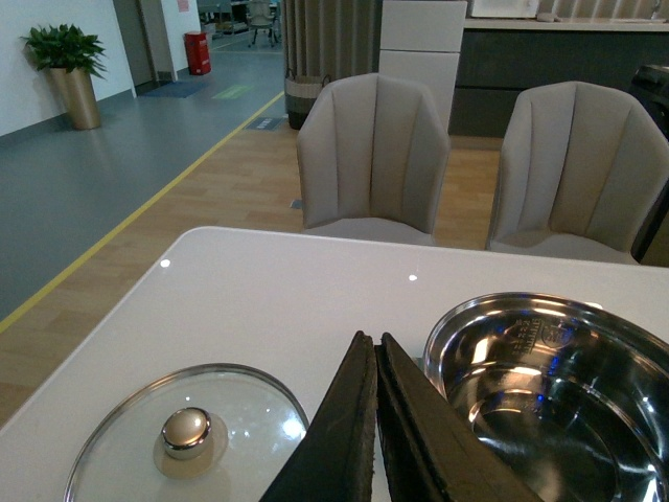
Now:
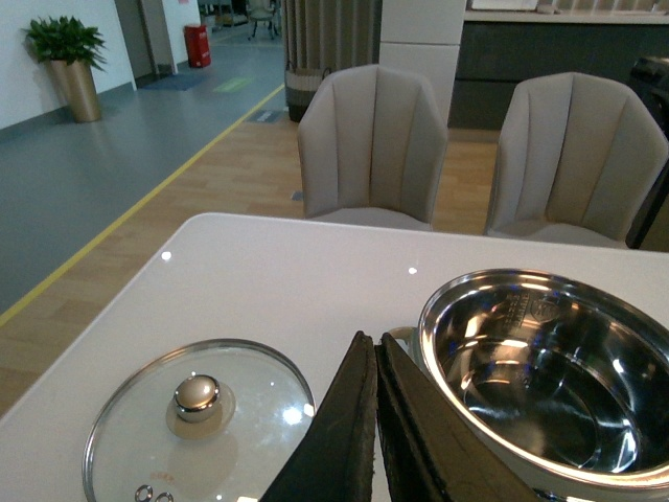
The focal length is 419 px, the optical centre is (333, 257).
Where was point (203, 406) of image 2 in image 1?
[193, 442]
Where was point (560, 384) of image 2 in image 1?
[575, 416]
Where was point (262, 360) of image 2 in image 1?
[258, 387]
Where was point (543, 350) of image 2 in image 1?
[558, 380]
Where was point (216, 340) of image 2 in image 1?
[210, 365]
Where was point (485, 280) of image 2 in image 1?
[494, 305]
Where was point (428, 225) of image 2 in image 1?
[429, 236]
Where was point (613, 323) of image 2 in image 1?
[637, 356]
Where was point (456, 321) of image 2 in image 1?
[464, 346]
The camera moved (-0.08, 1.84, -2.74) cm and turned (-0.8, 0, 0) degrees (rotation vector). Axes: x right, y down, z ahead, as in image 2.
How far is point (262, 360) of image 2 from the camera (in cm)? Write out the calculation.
Same point in image 1: (258, 387)
Lens distortion: small
Corrected for the turn = (258, 387) rotated by (0.8, 0, 0) degrees = (258, 381)
Shift in y = 381 − 360 = 21 px
Pixels from centre = 381 − 257 = 124 px
Depth = (focal length × move down − pixels from centre × move ahead) ÷ shift = (419 × 1.84 − 124 × (-2.74)) ÷ 21 = (770.96 − (-339.76)) ÷ 21 = 1110.72 ÷ 21 = 52.9 cm
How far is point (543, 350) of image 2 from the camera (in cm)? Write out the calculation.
Same point in image 1: (558, 380)
Lens distortion: small
Corrected for the turn = (558, 380) rotated by (0.8, 0, 0) degrees = (557, 374)
Shift in y = 374 − 350 = 24 px
Pixels from centre = 374 − 257 = 117 px
Depth = (focal length × move down − pixels from centre × move ahead) ÷ shift = (419 × 1.84 − 117 × (-2.74)) ÷ 24 = (770.96 − (-320.58)) ÷ 24 = 1091.54 ÷ 24 = 45.5 cm
